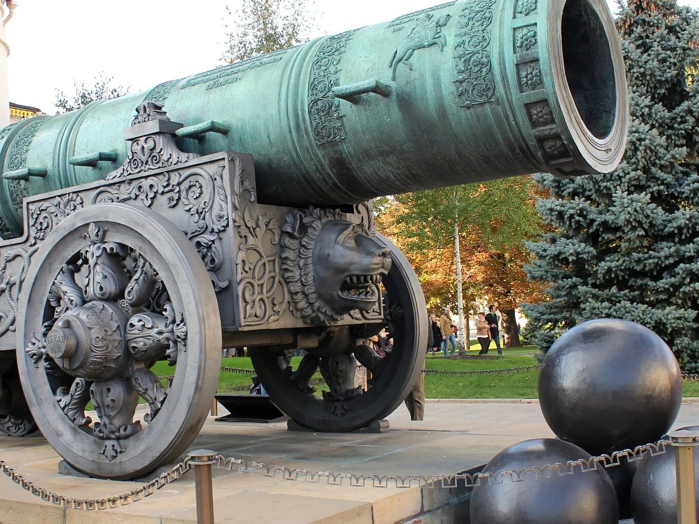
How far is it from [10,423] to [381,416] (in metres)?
2.67

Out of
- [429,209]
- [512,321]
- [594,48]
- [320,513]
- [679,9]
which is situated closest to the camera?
[320,513]

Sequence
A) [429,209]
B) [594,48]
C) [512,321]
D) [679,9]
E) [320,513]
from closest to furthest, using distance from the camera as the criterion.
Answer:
[320,513], [594,48], [679,9], [429,209], [512,321]

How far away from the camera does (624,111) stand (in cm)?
414

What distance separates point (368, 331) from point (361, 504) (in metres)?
2.19

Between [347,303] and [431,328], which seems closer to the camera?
[347,303]

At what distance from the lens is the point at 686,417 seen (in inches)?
333

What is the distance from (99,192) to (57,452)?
1420 mm

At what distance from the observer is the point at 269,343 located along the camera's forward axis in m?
4.94

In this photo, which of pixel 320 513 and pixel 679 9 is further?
pixel 679 9

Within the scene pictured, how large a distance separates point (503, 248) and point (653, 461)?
2248cm

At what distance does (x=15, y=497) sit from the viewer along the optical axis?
162 inches

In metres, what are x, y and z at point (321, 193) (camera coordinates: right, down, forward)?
(-0.15, -0.36, 4.60)

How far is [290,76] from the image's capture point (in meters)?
4.48

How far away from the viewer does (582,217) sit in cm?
1312

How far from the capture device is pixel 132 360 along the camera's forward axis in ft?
14.3

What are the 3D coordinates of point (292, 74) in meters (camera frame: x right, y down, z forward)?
(-0.29, -0.97, 4.48)

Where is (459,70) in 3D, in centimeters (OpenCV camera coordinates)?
(49, -85, 387)

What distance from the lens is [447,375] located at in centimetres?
1524

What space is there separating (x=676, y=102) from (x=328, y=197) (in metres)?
10.7

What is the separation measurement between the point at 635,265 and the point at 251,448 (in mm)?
8940

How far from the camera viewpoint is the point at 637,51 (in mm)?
13523
